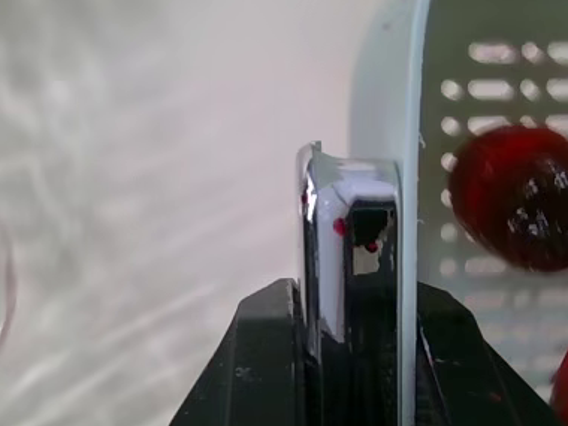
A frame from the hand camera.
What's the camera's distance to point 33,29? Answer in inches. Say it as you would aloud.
seven inches
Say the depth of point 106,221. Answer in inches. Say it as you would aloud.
seven inches
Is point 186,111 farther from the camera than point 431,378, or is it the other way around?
point 186,111
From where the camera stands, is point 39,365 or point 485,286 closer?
point 485,286
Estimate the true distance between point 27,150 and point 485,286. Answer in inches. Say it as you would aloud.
five inches
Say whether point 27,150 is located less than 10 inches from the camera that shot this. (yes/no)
yes
